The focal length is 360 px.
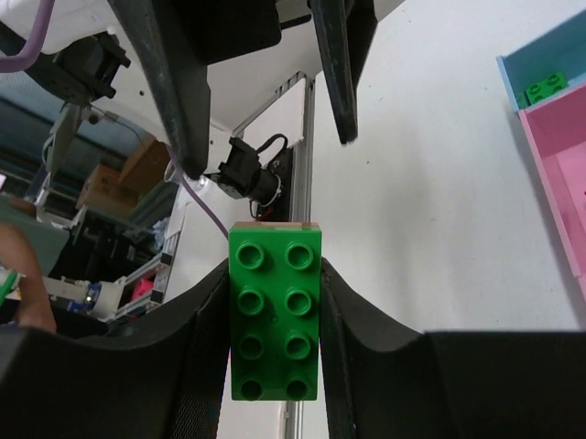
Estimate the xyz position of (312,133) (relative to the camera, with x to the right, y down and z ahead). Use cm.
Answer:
(3.7, -17.5, 68.9)

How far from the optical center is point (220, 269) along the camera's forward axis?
12.6 cm

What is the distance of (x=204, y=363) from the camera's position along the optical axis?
88 mm

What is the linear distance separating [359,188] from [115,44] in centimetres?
36.5

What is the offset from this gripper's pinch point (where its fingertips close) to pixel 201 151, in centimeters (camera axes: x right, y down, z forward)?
(-2.6, -4.2, -2.4)

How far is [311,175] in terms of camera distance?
63.6 centimetres

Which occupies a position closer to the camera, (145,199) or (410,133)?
(410,133)

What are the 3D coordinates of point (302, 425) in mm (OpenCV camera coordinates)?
(11, 246, 435)

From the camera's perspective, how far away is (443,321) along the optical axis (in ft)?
1.164

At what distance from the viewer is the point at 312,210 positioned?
1.943 ft

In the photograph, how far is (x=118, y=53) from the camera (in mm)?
430

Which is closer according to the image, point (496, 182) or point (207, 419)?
point (207, 419)

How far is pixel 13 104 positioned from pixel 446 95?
4504mm

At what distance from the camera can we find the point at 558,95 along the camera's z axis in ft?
0.928

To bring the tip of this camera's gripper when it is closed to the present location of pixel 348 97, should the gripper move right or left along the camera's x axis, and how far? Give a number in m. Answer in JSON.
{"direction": "right", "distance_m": 0.024}

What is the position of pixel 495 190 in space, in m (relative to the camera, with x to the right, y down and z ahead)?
(0.209, -0.035, 0.367)

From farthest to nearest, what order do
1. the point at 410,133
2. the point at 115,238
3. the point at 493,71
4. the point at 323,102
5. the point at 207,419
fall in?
the point at 115,238
the point at 323,102
the point at 410,133
the point at 493,71
the point at 207,419

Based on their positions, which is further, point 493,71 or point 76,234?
point 76,234

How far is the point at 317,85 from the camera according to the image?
75.5cm

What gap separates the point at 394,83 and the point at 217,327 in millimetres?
556

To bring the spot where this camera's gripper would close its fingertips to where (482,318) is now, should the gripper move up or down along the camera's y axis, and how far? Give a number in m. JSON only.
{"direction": "down", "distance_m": 0.070}

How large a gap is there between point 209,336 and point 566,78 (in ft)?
1.378

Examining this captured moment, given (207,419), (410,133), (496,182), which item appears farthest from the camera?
(410,133)

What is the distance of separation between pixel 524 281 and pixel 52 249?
2.274m

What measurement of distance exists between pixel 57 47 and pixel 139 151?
4130 millimetres

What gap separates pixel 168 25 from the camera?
0.405ft

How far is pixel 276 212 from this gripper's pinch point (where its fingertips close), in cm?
51.2
